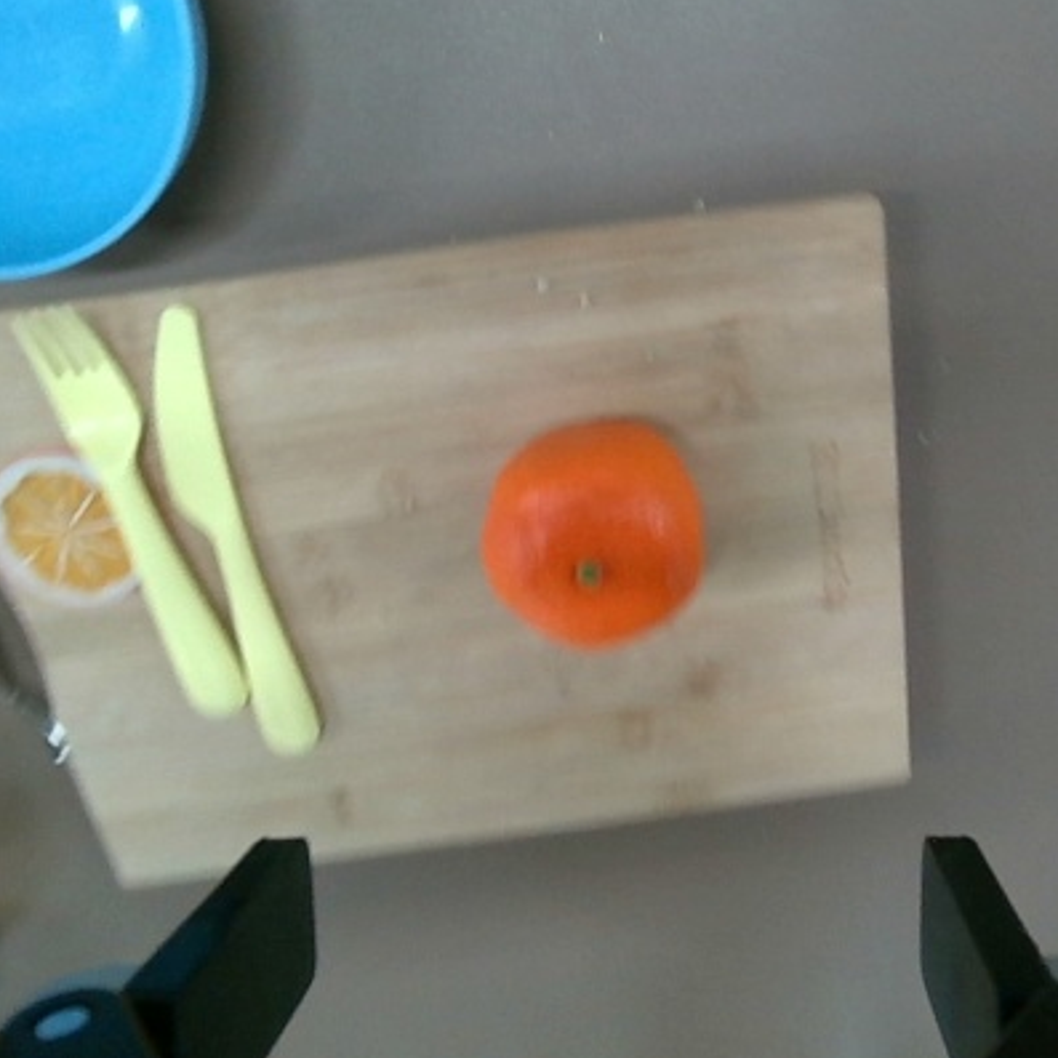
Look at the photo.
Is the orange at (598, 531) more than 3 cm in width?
yes

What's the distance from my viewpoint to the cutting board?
35.0 cm

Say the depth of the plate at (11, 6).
30.2 cm

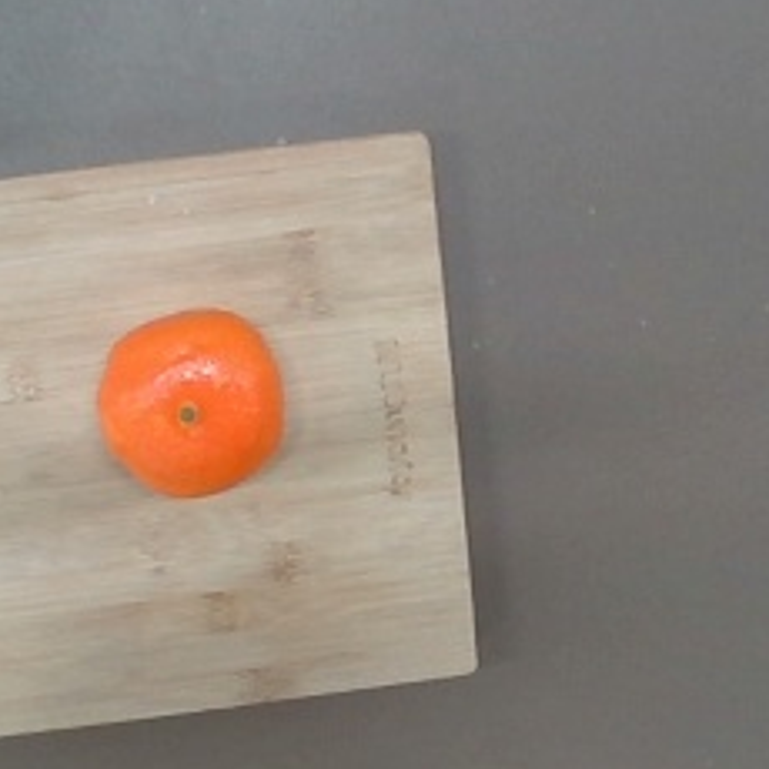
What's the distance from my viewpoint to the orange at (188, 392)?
48.7 cm

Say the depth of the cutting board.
55.9 cm

